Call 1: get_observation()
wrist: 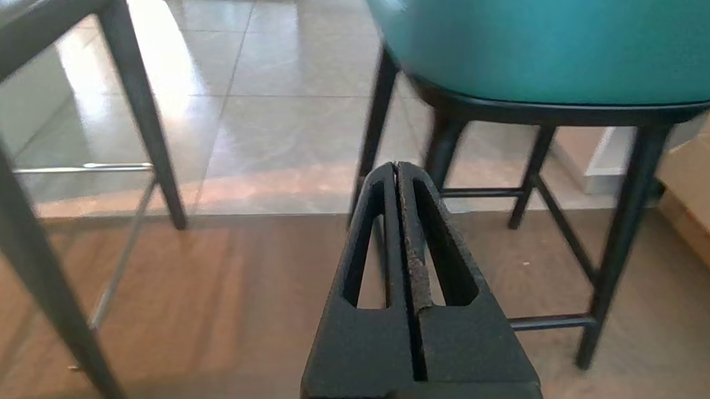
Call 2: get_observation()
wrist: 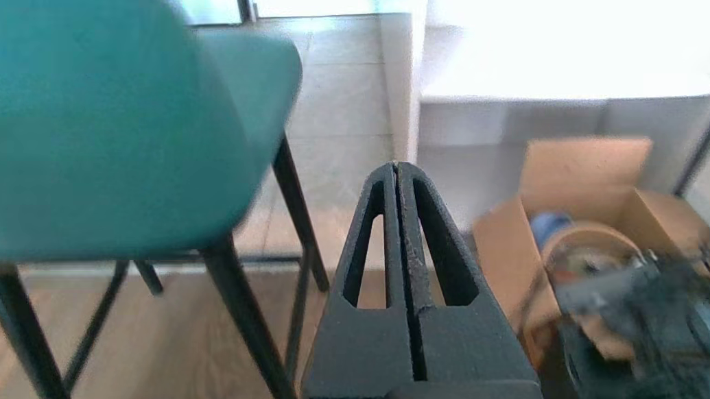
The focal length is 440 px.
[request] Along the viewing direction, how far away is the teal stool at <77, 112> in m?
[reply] 0.272
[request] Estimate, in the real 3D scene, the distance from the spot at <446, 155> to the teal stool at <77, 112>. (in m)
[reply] 1.030
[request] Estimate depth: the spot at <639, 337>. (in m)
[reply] 0.554
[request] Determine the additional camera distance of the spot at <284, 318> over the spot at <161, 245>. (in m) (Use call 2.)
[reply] 0.596
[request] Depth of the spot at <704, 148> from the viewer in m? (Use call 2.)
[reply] 0.829
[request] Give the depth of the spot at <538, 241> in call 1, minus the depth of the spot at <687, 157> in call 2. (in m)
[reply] 0.196
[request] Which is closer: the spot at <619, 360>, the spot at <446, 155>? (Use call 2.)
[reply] spot at <619, 360>
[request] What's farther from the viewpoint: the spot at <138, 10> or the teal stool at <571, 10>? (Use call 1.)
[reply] spot at <138, 10>
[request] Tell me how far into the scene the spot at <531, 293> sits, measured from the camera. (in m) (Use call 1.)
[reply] 0.940
